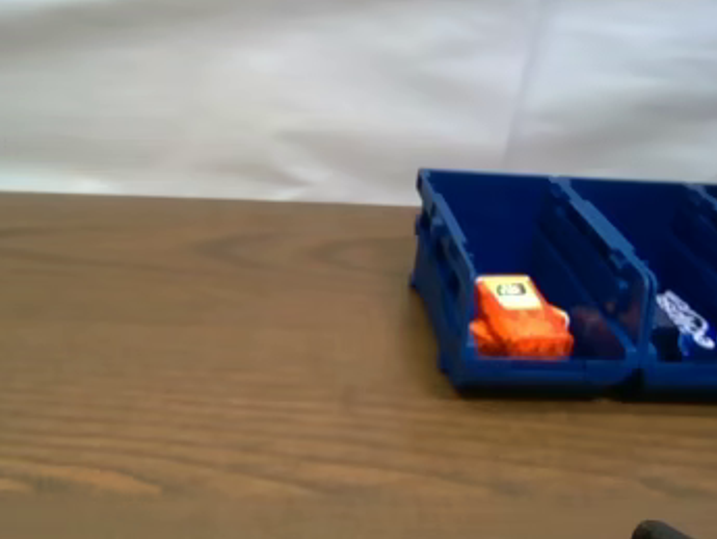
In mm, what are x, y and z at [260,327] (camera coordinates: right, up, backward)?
(-65, -38, -437)

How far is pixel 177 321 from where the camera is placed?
434 mm

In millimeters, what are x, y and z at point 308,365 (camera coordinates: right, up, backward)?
(-31, -59, -408)

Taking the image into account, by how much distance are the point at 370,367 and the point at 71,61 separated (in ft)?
1.149

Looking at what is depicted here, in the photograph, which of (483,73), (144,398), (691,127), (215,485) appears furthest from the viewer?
(691,127)

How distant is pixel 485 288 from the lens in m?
0.405

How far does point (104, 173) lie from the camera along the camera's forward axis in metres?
0.575

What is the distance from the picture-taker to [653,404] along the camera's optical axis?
0.408m

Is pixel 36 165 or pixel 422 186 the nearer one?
pixel 422 186

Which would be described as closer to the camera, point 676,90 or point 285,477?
point 285,477

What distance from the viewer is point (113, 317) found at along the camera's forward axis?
0.429m

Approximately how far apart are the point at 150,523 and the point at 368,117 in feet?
1.255

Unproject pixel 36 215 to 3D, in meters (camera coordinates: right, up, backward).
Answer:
(-0.273, 0.046, -0.548)

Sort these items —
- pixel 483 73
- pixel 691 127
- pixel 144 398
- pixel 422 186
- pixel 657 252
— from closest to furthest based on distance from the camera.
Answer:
pixel 144 398, pixel 422 186, pixel 657 252, pixel 483 73, pixel 691 127

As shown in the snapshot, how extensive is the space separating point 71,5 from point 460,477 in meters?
0.447

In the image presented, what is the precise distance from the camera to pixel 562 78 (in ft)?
1.881

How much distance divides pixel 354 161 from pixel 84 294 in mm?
256

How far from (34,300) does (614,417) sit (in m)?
0.372

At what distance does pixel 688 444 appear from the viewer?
1.249ft

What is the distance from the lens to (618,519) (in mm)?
327

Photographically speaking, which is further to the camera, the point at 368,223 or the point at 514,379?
the point at 368,223

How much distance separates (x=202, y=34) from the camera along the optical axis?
1.733ft

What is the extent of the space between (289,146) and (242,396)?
0.876 ft
